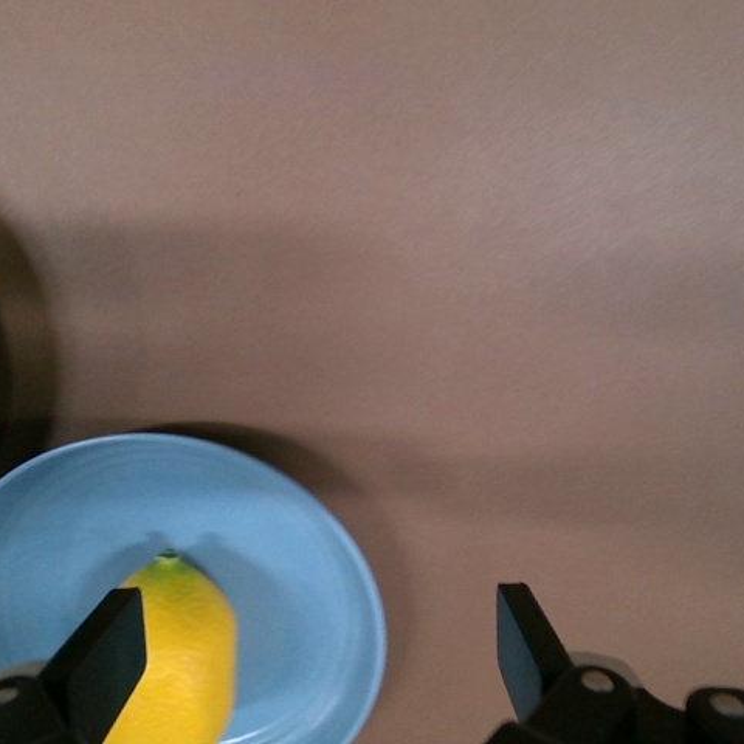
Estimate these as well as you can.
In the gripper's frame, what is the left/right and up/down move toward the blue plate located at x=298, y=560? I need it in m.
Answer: Left: 0.017 m, then down: 0.038 m.
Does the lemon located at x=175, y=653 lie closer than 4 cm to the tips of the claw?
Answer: No.
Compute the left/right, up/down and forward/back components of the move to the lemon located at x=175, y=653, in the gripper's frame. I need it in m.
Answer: Left: 0.061 m, then down: 0.057 m, then forward: 0.063 m.
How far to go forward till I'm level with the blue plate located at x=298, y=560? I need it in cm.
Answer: About 10.7 cm.
